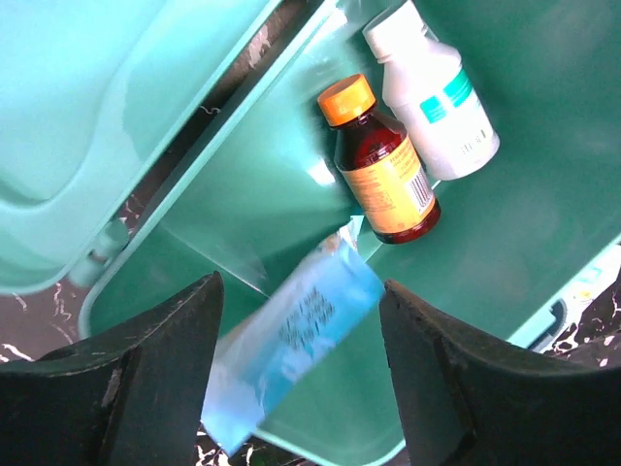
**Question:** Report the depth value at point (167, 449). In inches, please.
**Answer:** About 3.6 inches

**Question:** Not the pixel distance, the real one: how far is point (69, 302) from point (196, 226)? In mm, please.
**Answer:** About 99 millimetres

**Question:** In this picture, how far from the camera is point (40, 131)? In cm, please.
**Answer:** About 13.6 centimetres

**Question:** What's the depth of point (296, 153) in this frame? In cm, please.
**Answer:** About 24.0 centimetres

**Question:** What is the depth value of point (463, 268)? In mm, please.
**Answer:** About 214 millimetres

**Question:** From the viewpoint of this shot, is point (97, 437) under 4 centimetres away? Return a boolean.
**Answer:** False

